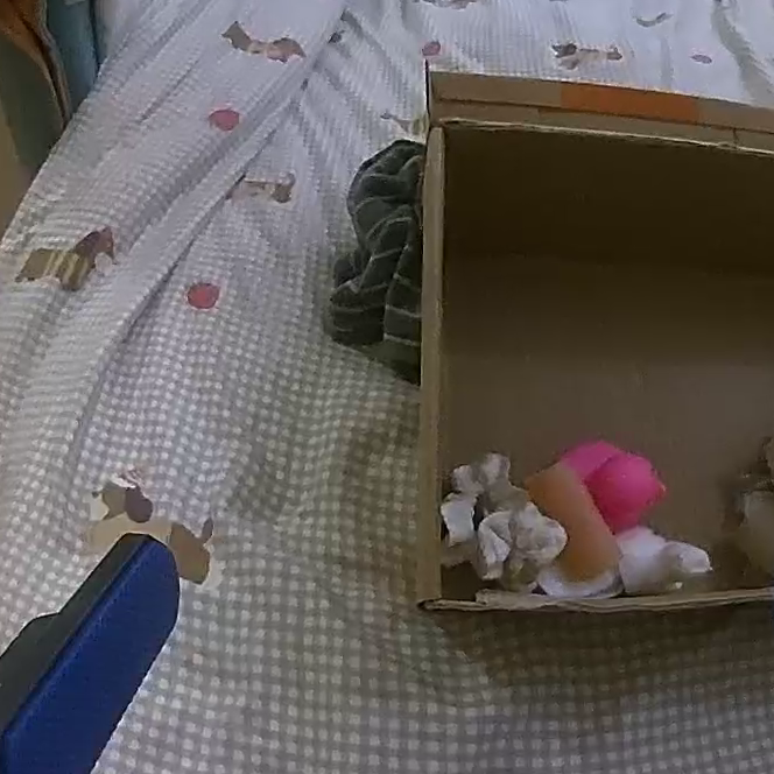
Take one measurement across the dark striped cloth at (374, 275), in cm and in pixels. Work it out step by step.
Real size ~ 12.4 cm
Endpoints: (373, 359), (377, 151)
Apparent size = sqrt((377 - 373)**2 + (359 - 151)**2) = 208 px
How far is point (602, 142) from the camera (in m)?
0.29
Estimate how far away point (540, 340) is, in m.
0.36
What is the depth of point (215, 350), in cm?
37.6
